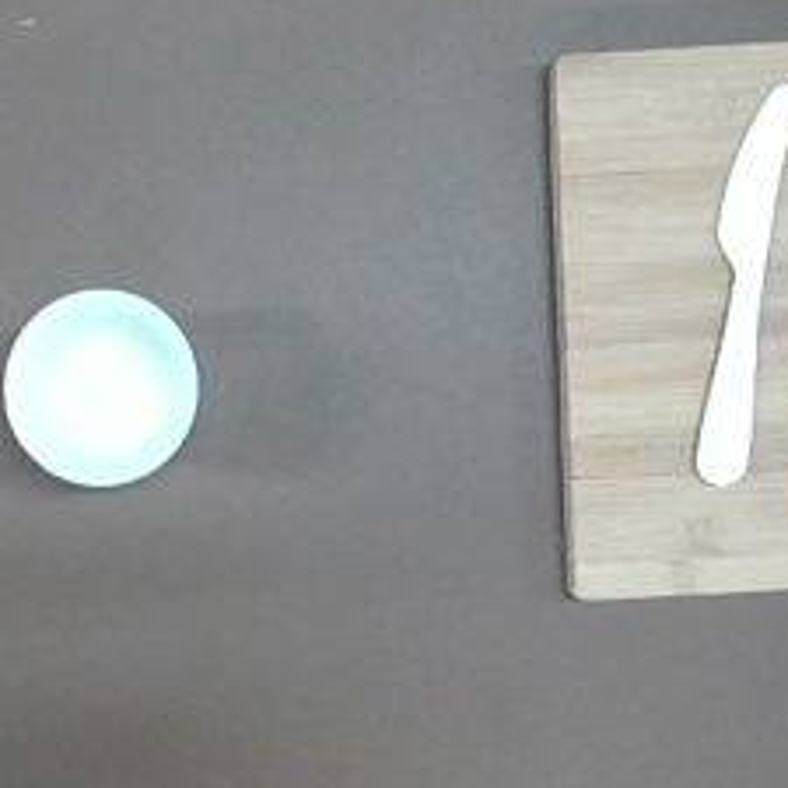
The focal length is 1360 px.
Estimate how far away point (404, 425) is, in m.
0.608
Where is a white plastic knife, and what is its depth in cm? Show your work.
Location: (754, 183)
Edges: (713, 485), (767, 96)
Size in pixels = sqrt((767 - 713)^2 + (485 - 96)^2) = 393 px
Real size ≈ 16.8 cm
Depth = focal length * real size / size in pixels = 1360 * 16.8 / 393 = 58.1 cm
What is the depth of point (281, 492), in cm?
61.2
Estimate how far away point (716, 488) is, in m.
0.600
